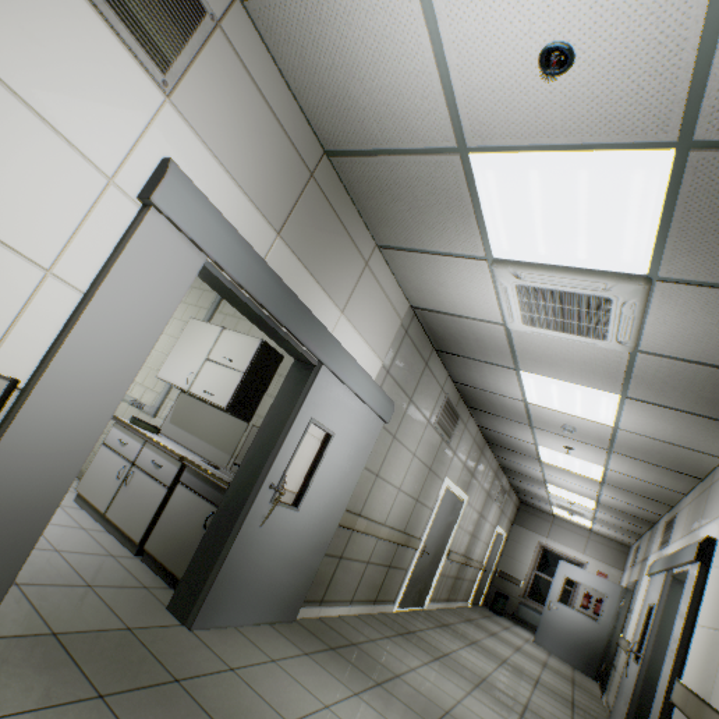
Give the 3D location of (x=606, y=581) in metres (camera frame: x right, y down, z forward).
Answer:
(5.56, 5.05, 10.42)

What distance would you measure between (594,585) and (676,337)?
9.51m

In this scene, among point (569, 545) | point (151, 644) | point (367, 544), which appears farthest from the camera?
point (569, 545)

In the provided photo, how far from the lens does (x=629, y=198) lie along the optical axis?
7.95 feet

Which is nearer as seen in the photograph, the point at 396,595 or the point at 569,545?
the point at 396,595

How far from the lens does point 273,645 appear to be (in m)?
3.45

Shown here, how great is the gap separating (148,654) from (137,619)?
0.38 meters

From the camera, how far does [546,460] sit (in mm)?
8105

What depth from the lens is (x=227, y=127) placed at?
2.41m

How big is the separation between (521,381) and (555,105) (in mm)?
3615

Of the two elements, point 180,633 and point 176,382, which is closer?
point 180,633

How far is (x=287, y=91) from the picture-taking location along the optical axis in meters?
2.70

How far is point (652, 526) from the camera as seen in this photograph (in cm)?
923

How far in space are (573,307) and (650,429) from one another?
8.09ft

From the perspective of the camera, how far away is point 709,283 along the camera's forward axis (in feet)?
9.02

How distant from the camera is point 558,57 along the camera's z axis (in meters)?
1.92

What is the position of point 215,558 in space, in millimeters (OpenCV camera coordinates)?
(-1061, 1454, 3162)

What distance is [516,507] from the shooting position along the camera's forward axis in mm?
14197

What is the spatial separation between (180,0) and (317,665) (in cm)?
438

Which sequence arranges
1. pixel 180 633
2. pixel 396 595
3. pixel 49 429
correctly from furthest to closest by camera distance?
pixel 396 595 > pixel 180 633 > pixel 49 429

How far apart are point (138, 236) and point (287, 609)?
3511 millimetres

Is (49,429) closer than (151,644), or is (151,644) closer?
(49,429)

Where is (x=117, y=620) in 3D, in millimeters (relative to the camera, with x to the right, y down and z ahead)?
(-1518, 1637, 2655)
